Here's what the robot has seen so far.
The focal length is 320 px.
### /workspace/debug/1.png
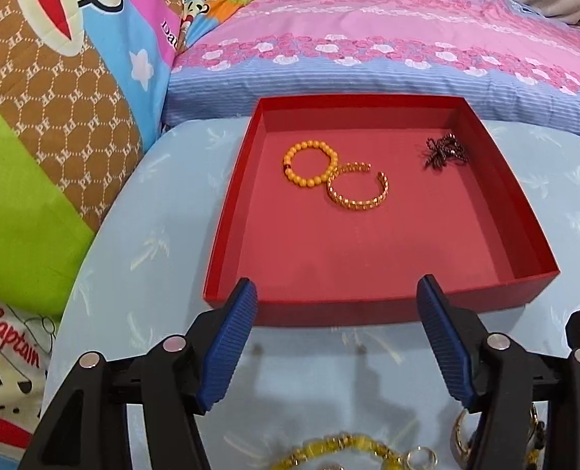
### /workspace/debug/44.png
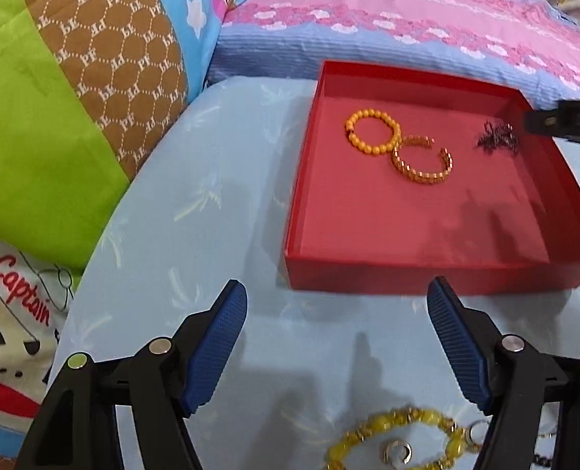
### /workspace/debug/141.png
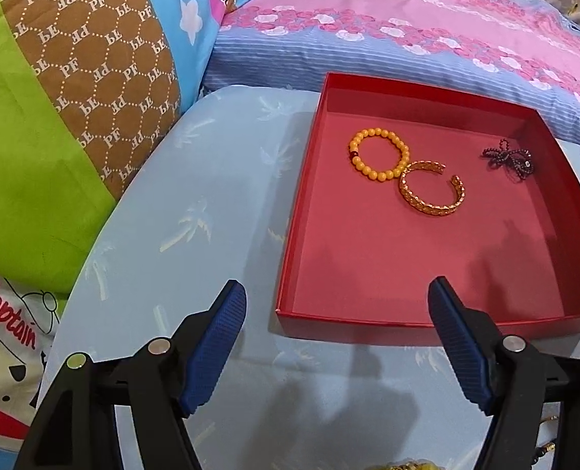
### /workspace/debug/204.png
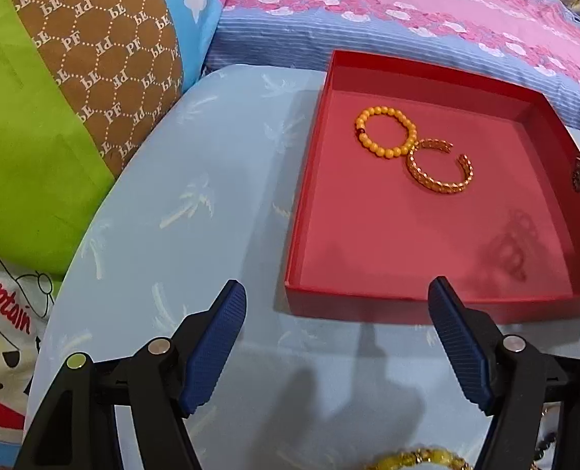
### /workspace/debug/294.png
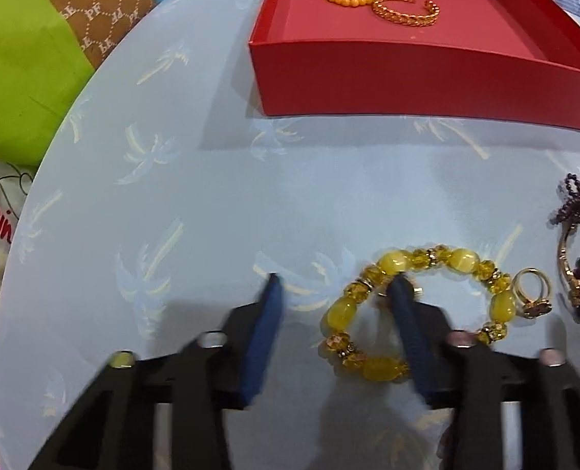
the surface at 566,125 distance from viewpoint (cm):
13.9
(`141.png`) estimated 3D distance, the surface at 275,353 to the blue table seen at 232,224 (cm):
10.4
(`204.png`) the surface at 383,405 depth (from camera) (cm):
15.4
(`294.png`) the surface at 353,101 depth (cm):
15.0
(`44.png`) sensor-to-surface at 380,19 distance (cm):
39.9
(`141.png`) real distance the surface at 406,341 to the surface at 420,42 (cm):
39.4
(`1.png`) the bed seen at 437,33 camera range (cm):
46.1
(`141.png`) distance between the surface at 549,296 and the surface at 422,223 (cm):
12.5
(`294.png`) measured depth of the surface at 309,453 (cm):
10.2
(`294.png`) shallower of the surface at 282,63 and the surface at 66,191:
surface at 282,63
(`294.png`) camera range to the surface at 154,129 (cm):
17.4
